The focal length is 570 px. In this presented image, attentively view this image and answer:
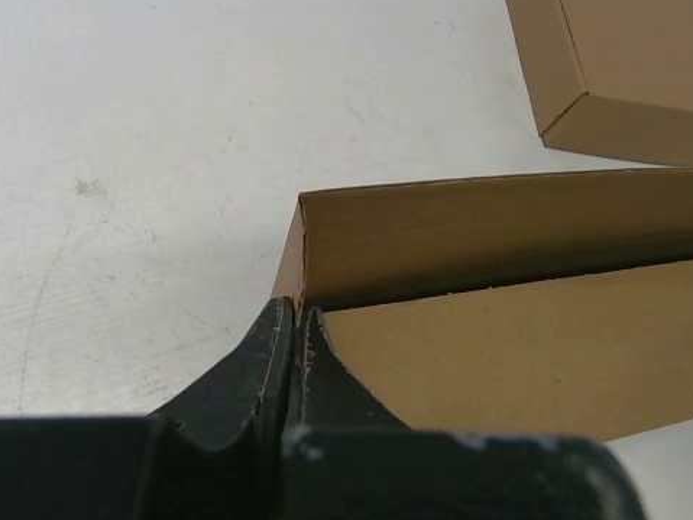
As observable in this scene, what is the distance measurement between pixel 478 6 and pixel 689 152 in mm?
240

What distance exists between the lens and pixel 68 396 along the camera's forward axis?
1.046ft

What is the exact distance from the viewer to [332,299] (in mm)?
191

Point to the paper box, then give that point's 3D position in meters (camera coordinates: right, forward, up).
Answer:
(550, 348), at (0.070, 0.200, -0.030)

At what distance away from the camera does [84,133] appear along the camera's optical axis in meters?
0.386

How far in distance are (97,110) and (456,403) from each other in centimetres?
33.8

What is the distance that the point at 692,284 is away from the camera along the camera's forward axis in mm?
233

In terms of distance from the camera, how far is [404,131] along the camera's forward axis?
471 mm

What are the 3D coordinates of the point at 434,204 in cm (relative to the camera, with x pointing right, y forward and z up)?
(2.5, 16.6, 1.6)

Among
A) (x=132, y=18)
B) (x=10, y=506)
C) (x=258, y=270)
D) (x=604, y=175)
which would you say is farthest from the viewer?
(x=132, y=18)

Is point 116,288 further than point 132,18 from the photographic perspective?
No

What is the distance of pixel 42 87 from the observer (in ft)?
1.280

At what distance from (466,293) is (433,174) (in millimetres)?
274

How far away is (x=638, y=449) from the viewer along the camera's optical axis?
415 mm

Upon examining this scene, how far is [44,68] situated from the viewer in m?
0.397

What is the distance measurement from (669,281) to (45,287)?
330 mm

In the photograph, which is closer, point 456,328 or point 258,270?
point 456,328

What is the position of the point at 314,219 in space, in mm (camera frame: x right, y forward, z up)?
(-9, 150, 11)

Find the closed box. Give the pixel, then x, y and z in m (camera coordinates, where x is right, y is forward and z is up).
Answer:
[651, 44], at (0.269, 0.510, 0.190)
